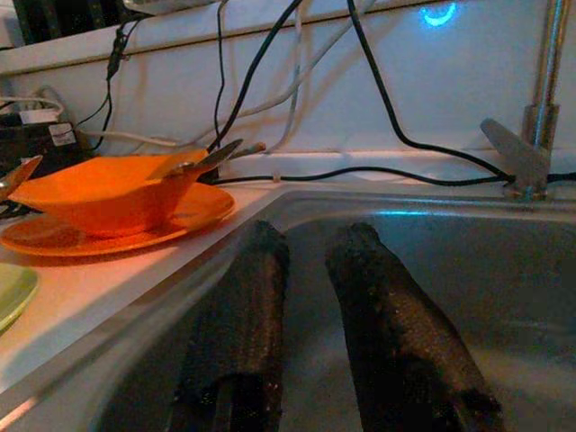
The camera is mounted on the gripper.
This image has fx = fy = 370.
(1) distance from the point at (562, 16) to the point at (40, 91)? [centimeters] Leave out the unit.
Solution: 78.0
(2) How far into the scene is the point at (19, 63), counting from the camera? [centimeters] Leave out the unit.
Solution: 63.9
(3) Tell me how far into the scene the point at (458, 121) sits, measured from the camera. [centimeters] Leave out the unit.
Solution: 38.7
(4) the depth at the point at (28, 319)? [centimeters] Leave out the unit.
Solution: 23.5
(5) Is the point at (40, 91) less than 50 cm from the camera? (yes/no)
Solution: No
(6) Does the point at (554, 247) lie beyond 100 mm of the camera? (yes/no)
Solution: Yes
